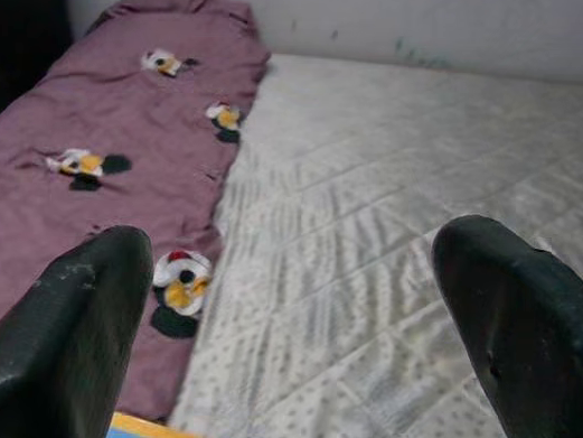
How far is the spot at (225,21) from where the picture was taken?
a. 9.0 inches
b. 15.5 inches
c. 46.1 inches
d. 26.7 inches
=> c. 46.1 inches
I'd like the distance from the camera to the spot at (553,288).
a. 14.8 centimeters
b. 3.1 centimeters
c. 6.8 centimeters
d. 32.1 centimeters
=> c. 6.8 centimeters
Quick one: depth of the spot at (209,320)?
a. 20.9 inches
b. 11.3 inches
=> a. 20.9 inches
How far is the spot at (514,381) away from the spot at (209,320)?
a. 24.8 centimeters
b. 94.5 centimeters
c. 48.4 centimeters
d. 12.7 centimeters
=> c. 48.4 centimeters
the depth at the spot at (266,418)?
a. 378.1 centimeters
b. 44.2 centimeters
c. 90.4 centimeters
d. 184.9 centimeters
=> b. 44.2 centimeters
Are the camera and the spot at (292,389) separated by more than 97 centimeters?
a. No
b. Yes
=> a. No
